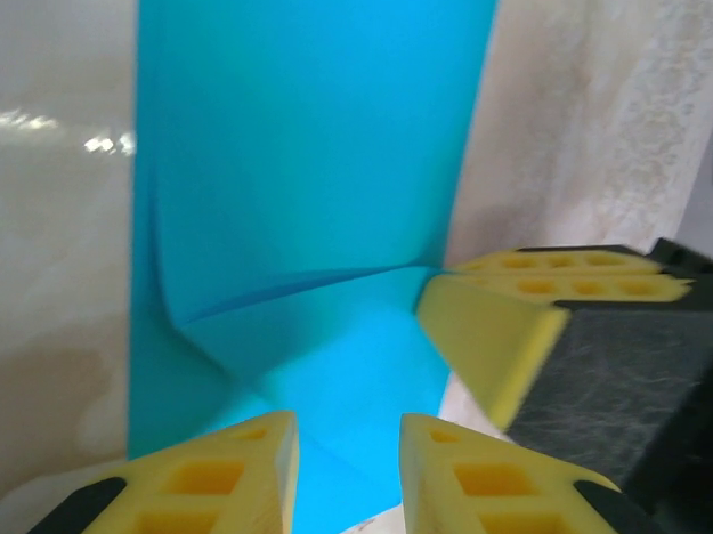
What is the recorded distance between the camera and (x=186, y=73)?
71mm

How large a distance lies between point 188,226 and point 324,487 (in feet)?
0.310

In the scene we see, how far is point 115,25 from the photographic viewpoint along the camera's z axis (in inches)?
2.44

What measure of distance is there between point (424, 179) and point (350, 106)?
3.6 cm

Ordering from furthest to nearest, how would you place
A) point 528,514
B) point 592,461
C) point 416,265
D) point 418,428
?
point 416,265 → point 592,461 → point 418,428 → point 528,514

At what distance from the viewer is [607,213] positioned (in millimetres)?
269

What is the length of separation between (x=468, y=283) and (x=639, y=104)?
8.27 inches

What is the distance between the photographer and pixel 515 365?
0.095 metres

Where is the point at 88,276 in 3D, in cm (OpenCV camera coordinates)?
(-4.2, 0.2, 6.9)

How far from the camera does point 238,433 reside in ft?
0.258

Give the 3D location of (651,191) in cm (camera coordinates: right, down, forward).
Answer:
(22.1, -5.7, 33.8)

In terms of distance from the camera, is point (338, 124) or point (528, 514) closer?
point (528, 514)

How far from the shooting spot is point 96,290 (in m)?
0.071

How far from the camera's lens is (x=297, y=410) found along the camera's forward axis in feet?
0.377

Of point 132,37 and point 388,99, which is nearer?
point 132,37

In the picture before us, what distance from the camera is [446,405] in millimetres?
182

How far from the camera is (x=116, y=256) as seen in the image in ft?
0.235

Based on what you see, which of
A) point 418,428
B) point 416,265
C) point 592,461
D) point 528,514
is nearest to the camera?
point 528,514

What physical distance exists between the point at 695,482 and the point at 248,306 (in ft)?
0.348

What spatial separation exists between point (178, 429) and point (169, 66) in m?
0.068

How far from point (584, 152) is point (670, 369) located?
146 mm

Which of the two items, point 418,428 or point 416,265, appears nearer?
point 418,428

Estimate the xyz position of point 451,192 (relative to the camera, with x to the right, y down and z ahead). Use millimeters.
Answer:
(29, -23, 137)
